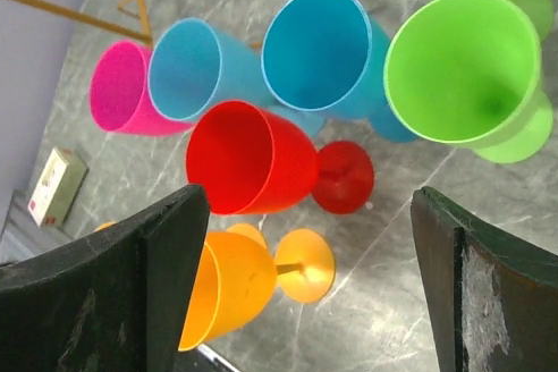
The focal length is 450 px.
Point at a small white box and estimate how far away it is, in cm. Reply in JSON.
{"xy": [59, 182], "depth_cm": 65.5}
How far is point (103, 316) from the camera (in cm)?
8.1
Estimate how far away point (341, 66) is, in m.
0.372
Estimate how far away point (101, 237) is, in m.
0.095
